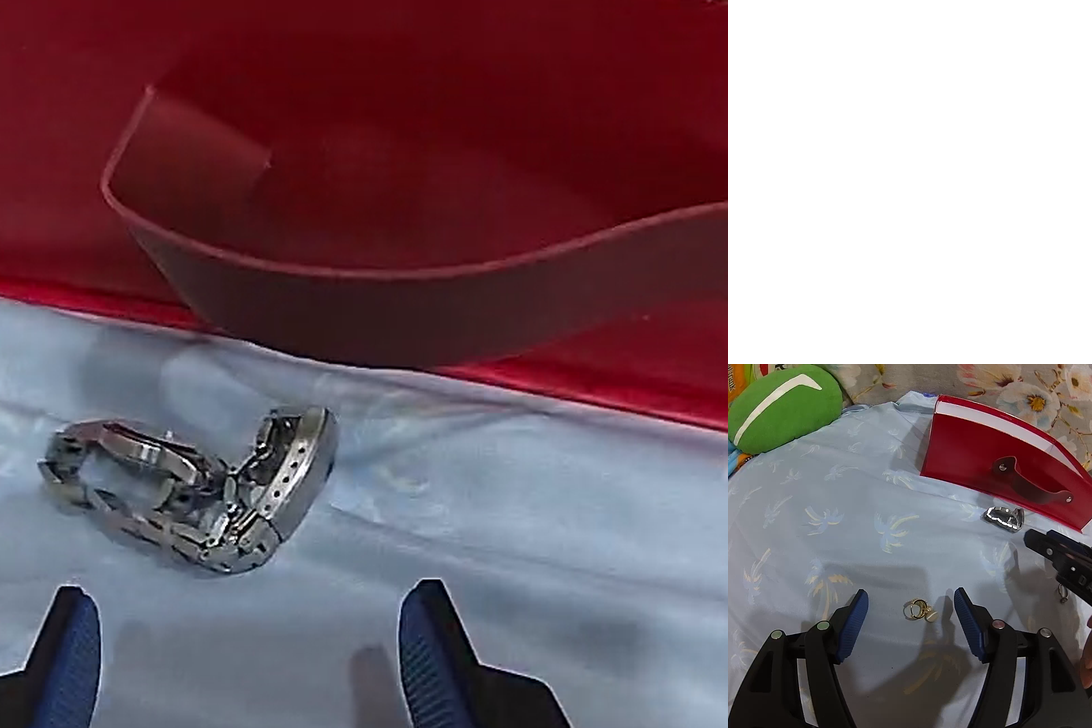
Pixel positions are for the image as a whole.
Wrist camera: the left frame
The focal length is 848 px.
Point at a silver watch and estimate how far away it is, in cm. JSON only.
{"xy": [195, 488], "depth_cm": 15.7}
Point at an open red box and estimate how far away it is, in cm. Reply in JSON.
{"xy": [517, 126], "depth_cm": 13.0}
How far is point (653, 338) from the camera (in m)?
0.151
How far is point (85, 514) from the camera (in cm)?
16.9
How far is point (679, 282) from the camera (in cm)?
12.8
